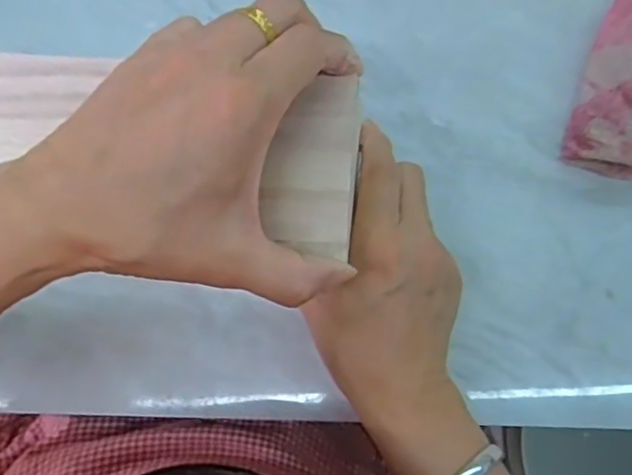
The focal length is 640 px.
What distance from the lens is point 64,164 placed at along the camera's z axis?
23.6 cm

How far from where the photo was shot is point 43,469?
0.391 metres

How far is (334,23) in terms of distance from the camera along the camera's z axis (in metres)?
0.421

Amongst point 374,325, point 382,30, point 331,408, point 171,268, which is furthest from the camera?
point 382,30

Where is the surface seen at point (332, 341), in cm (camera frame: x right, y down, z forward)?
(0.8, 5.3, 32.5)

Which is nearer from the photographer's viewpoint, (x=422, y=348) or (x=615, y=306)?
(x=422, y=348)

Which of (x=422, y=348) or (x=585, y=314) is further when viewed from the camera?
(x=585, y=314)

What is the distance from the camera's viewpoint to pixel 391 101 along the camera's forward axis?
1.344ft

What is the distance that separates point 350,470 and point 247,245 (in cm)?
22.0

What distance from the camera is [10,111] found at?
0.299 metres

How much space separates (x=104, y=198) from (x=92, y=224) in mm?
10

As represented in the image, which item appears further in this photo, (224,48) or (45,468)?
(45,468)

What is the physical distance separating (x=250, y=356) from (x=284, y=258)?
15.4 centimetres

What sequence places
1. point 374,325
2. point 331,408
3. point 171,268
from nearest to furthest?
point 171,268
point 374,325
point 331,408

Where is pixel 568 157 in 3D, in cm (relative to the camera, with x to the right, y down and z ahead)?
(15.7, -5.0, 38.6)

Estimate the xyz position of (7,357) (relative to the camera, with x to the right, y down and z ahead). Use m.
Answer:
(-0.180, 0.070, 0.390)

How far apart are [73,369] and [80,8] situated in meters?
0.238

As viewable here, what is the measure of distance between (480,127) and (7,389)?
32.6 cm

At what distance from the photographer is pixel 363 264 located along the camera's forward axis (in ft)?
1.023

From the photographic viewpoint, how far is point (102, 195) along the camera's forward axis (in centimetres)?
23.4

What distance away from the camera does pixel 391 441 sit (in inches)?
12.42

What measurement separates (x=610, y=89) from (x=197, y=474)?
33.4cm

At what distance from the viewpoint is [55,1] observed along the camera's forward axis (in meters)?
0.446
